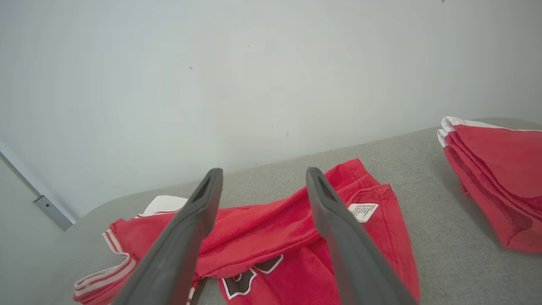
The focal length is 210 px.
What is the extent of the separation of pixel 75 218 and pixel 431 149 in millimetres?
1326

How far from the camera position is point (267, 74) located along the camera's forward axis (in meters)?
0.49

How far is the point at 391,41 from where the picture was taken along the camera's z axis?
424mm

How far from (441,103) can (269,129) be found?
0.41 m

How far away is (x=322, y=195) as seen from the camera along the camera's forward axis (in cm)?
8.9

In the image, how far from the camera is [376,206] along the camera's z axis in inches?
7.66

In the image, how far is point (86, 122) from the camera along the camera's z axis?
0.65 metres

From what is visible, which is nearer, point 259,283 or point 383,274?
point 383,274

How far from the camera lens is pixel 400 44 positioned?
0.42 m

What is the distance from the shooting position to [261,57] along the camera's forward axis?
47.9 centimetres

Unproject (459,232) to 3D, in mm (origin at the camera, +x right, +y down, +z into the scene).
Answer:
(177, 75, 190)

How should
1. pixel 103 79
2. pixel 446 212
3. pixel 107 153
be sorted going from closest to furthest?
pixel 446 212, pixel 103 79, pixel 107 153

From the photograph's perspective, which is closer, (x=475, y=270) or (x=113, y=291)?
(x=475, y=270)

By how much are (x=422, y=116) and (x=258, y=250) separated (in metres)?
0.50

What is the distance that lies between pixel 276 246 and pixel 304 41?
1.382ft

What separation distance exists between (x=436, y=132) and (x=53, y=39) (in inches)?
37.47

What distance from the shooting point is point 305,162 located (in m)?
0.40

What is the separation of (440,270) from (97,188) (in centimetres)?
102.4

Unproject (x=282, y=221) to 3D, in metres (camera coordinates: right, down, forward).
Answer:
(0.013, 0.078, 0.237)

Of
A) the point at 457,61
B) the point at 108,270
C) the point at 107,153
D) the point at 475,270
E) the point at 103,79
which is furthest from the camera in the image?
the point at 107,153

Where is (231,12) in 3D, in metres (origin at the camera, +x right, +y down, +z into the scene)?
(-0.086, -0.306, 0.446)

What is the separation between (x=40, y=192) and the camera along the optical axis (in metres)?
0.83

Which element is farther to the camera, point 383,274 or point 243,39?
point 243,39
